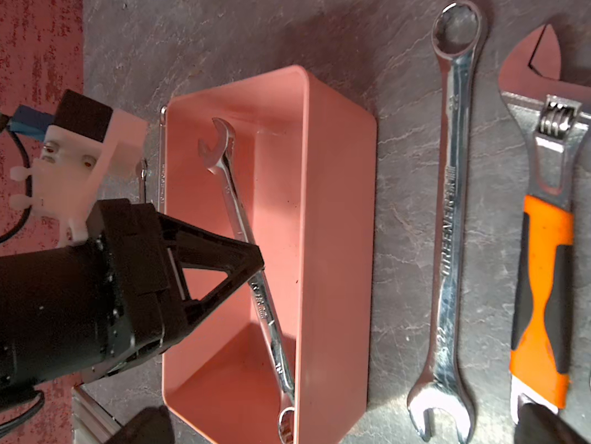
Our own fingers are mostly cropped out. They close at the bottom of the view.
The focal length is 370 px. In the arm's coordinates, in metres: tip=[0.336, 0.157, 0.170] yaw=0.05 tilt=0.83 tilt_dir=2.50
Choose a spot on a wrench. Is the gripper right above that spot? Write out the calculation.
Wrench: pixel (270, 329)
Spot straight below the gripper: (511, 320)
Offset right in the image ≈ -0.145 m
Offset up in the image ≈ -0.020 m
Image right, in the arm's axes = (cos(yaw), sin(yaw)) = (cos(0.05), sin(0.05)) = (0.999, 0.050)
Image up, in the arm's axes = (-sin(yaw), cos(yaw)) = (-0.050, 0.999)
Move = offset right * image right + offset up * image up = -0.145 * (0.999, 0.050) + (-0.020) * (-0.050, 0.999) = (-0.144, -0.027) m
New position = tip + move = (0.336, 0.157) + (-0.144, -0.027) = (0.192, 0.130) m
Distance to move = sqrt((-0.144)^2 + (-0.027)^2) = 0.147 m
Lined up (within 0.02 m)? 0.147 >= 0.02, so no
